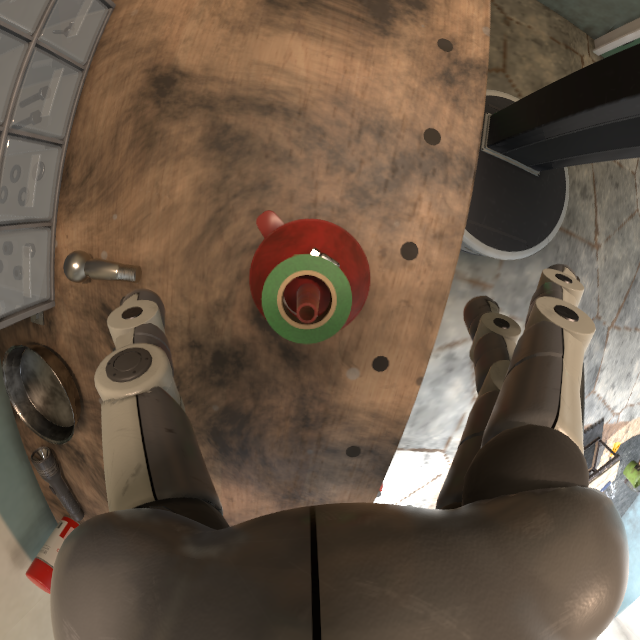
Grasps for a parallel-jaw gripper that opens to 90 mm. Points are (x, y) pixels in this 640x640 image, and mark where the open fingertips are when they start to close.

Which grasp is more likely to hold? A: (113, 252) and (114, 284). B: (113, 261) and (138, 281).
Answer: A

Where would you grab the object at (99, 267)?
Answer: [[106, 247], [108, 288]]

